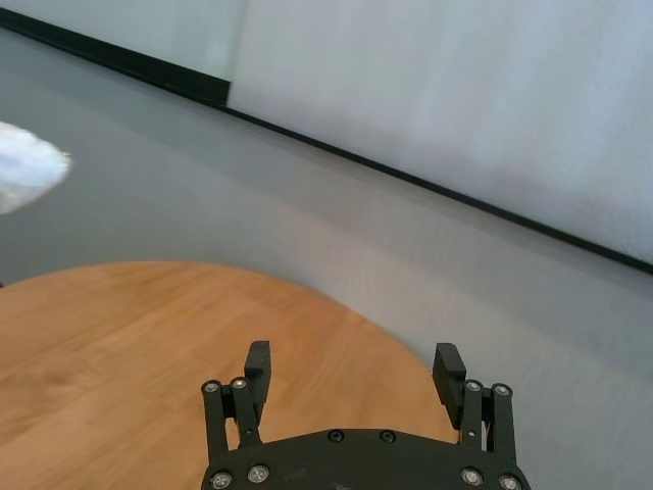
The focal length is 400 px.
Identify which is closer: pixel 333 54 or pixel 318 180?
pixel 333 54

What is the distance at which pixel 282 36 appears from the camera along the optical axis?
2.211 feet

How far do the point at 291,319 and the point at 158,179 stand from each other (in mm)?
549

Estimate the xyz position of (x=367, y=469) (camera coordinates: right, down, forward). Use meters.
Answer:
(0.011, 0.058, 0.105)

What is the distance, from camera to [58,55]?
1114 millimetres

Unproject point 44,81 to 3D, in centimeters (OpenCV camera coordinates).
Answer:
(-83.9, -49.4, 118.4)

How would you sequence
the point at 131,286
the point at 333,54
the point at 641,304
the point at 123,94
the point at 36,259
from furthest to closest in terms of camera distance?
1. the point at 36,259
2. the point at 123,94
3. the point at 333,54
4. the point at 131,286
5. the point at 641,304

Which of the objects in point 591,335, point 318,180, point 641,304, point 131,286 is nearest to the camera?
point 641,304

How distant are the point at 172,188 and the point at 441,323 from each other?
659 mm

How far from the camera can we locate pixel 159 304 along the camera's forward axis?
548 mm

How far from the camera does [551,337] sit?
525 mm

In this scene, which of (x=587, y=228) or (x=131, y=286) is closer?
(x=587, y=228)

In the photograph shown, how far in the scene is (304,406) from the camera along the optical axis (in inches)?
17.52

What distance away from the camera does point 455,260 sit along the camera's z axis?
0.582 m

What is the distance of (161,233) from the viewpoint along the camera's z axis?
97.0 cm

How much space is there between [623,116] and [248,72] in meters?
0.575

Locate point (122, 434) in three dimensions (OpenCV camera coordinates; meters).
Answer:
(-0.179, 0.164, 0.350)

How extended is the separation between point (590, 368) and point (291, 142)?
0.561 m

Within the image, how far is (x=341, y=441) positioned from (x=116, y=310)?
47.9 cm

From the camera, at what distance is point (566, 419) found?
1.738 ft

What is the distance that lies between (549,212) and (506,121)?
0.125m

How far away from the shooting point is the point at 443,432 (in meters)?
0.466

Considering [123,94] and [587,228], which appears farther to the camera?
[123,94]
